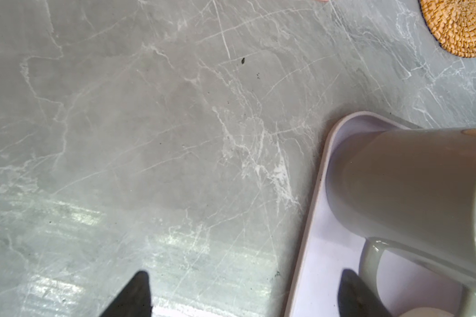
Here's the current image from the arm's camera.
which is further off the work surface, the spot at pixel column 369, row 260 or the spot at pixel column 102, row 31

spot at pixel column 369, row 260

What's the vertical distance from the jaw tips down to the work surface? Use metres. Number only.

0.119

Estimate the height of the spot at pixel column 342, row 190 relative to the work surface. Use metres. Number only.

0.019

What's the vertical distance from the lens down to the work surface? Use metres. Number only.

0.211

